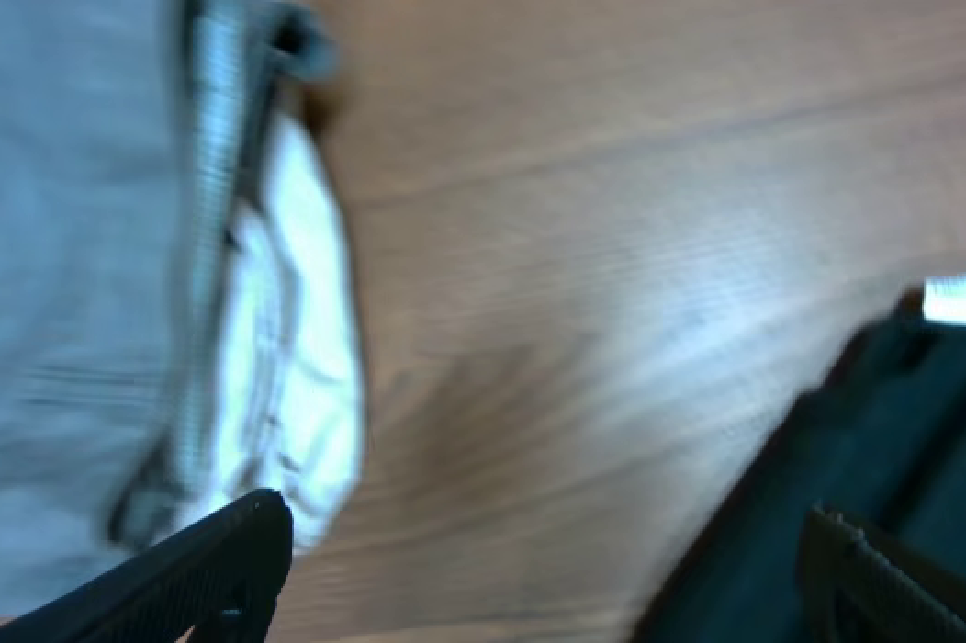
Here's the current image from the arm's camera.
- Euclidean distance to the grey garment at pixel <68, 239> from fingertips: 0.220 meters.
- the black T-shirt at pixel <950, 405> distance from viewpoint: 0.250 meters.
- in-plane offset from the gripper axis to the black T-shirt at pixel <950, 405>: Right by 0.171 meters, down by 0.072 meters.
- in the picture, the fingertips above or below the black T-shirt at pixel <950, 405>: Below.
